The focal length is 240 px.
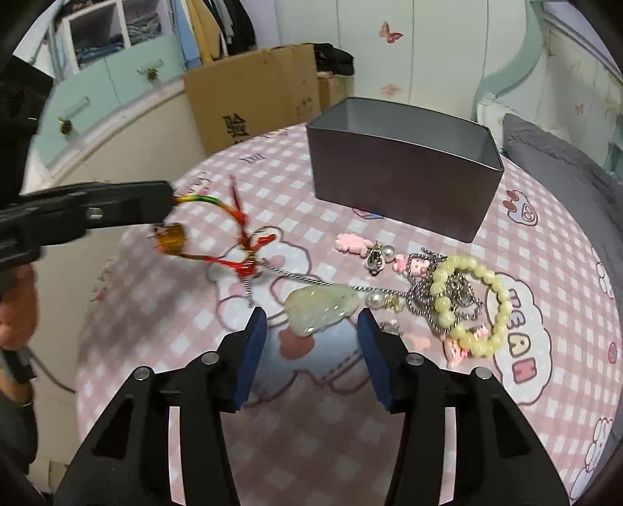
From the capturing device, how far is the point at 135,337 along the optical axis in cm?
13.4

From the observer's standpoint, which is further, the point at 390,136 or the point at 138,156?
the point at 138,156

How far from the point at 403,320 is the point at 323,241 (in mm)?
79

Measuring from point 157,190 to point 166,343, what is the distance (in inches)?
3.99

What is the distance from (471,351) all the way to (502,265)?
0.083 meters

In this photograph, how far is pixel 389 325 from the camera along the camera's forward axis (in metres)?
0.128

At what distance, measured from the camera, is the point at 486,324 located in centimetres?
11.8

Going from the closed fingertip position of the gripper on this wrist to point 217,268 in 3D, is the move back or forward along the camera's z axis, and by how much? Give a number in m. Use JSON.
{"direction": "forward", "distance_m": 0.039}

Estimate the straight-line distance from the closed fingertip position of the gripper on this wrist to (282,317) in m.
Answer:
0.021

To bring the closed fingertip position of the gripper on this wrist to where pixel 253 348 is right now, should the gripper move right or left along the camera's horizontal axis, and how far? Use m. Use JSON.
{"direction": "left", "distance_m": 0.025}

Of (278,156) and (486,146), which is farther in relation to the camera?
(278,156)

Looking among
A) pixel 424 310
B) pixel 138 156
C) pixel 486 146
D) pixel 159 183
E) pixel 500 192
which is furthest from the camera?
pixel 138 156

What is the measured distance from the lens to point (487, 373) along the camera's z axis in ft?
0.195

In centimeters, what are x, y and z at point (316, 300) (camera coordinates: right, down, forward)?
(0.4, 2.7, 13.9)

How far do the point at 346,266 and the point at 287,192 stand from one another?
0.097 metres

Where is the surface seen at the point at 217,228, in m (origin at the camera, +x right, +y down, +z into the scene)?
(-0.080, -0.022, 0.196)

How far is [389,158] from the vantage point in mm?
144

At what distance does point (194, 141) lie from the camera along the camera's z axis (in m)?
0.876

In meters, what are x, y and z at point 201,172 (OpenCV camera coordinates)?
(-0.135, -0.101, 0.265)

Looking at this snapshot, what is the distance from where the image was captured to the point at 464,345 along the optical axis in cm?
10.4

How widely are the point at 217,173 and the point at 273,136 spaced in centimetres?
10.2

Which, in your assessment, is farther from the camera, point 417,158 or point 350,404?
point 417,158

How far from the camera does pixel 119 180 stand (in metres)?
0.609

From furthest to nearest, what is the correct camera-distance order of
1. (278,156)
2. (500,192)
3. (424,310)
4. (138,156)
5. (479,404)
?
1. (138,156)
2. (278,156)
3. (500,192)
4. (424,310)
5. (479,404)

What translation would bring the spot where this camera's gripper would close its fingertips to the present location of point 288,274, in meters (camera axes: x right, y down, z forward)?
(-0.015, -0.023, 0.029)

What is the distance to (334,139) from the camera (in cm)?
15.3

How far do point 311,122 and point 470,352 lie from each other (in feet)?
0.621
